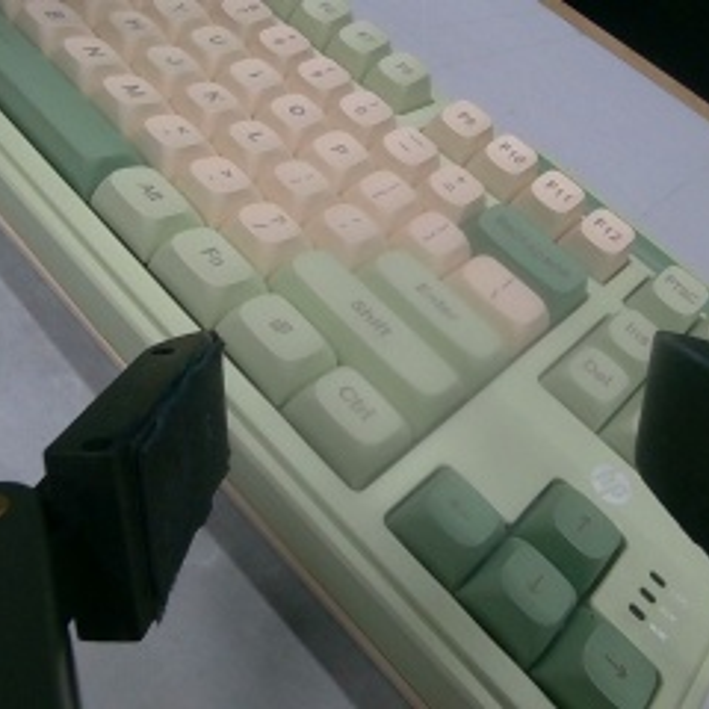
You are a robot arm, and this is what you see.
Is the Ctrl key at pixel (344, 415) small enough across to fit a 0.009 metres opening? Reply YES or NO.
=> NO
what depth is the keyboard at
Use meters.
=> The keyboard sits about 0.163 metres away.
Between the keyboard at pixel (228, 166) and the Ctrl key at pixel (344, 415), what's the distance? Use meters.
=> I get 0.076 metres.
